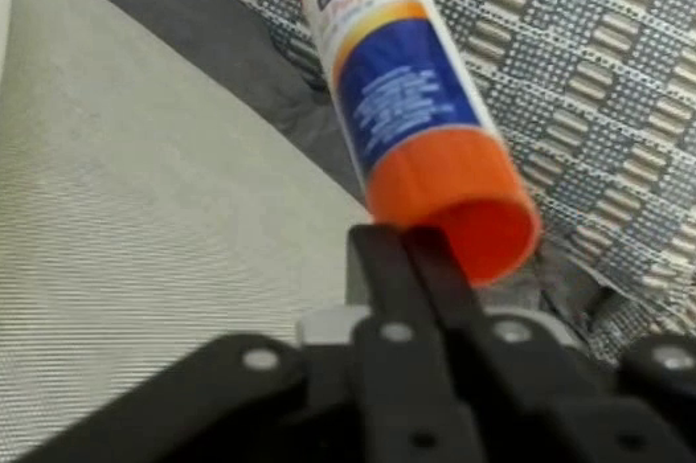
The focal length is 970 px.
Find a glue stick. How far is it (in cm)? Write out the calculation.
Pixel: (394, 64)
Opposite edges: (340, 121), (462, 60)
Size in pixels = √((462 − 340)² + (121 − 60)²) = 136 px
True size ≈ 2.6 cm
Distance from the camera = focal length × true size / size in pixels = 970 × 2.6 / 136 = 18.5 cm
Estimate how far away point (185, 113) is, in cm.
37.7
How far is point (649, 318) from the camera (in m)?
0.94
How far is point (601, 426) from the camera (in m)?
0.10
